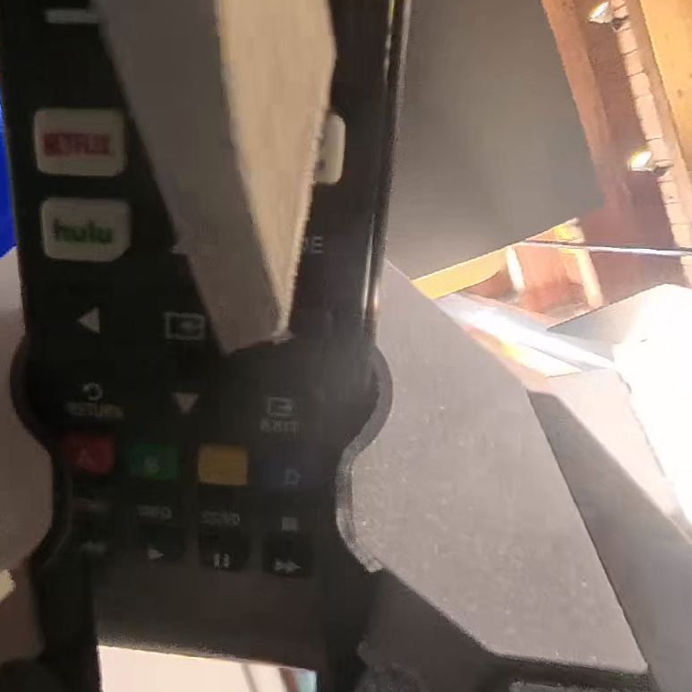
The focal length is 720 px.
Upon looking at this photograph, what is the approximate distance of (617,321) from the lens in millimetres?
779

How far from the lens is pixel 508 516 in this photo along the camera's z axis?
82 mm

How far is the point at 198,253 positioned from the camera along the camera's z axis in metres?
0.055

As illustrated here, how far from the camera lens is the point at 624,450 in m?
0.849

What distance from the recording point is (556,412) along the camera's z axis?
0.097 meters

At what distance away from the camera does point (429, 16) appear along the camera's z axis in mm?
735

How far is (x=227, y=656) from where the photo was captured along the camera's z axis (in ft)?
0.351

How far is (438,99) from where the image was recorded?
2.422 feet

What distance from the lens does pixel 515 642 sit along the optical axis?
2.76 inches
